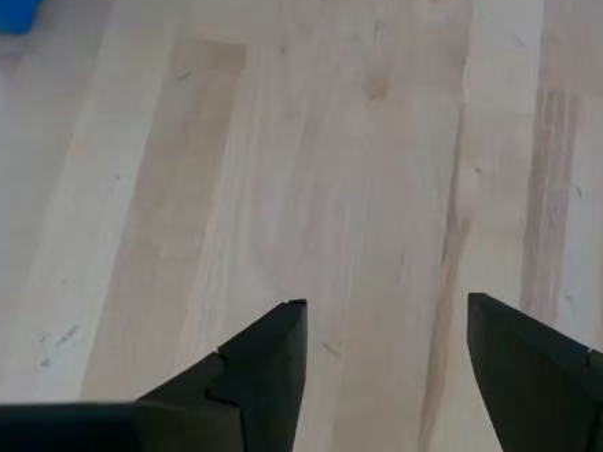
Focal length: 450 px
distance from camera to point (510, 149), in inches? about 10.3 inches
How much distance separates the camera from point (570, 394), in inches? about 2.4 inches
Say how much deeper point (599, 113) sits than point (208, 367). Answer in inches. about 7.5 inches
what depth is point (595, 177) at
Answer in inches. about 10.0 inches
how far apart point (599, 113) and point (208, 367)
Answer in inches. about 11.6 inches
